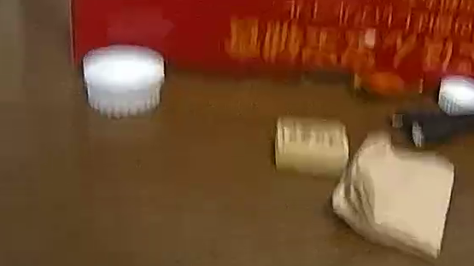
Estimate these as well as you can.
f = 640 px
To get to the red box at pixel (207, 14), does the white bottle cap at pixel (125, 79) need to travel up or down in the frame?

Up

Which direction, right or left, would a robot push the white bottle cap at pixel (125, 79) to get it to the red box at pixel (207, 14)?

Right

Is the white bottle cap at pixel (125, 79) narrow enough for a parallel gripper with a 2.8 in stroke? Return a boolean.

True

